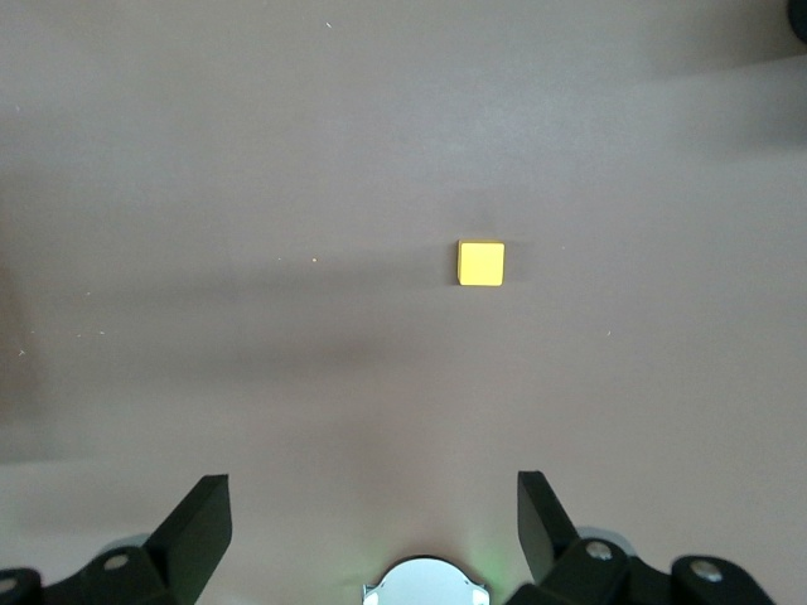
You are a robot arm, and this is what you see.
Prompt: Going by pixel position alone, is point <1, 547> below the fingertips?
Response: Yes

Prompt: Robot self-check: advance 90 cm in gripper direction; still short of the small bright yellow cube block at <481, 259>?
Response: No

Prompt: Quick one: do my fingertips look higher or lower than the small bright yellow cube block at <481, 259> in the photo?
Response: Lower

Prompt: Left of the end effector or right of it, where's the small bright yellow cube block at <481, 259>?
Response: right

